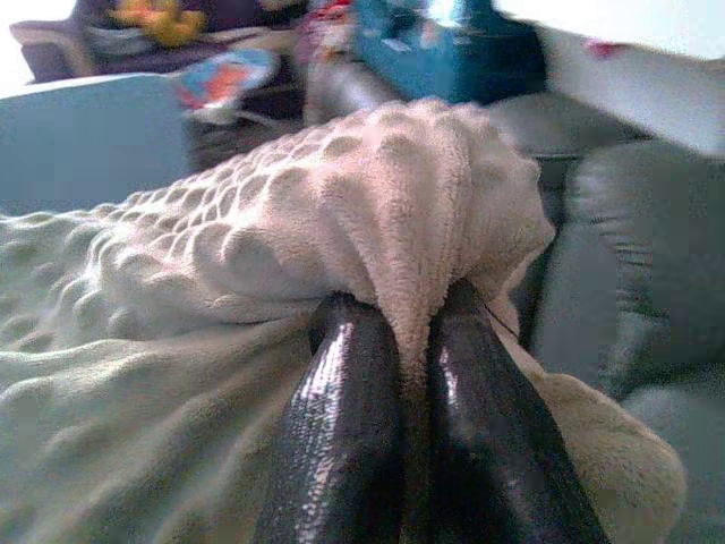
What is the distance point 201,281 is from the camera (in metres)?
0.111

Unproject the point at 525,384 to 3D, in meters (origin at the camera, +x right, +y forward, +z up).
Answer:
(0.023, 0.065, -0.016)

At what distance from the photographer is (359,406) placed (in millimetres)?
61

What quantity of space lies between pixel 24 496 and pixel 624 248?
535 mm

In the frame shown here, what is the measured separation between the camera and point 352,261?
0.083 metres

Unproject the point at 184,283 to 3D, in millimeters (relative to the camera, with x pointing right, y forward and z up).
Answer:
(-44, 112, -4)

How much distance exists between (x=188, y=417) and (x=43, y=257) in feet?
0.392

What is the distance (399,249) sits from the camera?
0.077m

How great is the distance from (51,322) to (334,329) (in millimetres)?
115

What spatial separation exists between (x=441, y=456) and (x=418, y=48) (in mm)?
988

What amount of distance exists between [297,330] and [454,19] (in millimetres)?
846

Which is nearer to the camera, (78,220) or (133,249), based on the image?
(133,249)

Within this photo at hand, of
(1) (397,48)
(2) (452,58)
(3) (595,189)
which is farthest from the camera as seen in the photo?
(1) (397,48)

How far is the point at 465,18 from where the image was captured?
0.780 metres

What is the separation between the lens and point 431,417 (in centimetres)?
6.7

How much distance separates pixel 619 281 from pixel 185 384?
524mm

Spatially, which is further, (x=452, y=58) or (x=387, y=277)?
(x=452, y=58)

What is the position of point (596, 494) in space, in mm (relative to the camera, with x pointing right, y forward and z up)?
(38, 76, -37)

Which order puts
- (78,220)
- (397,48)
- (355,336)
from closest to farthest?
(355,336) < (78,220) < (397,48)

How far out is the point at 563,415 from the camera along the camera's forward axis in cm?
8.5

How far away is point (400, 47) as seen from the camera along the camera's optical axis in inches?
39.56

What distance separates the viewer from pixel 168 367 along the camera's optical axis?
3.90 inches

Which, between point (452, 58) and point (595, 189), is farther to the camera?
point (452, 58)
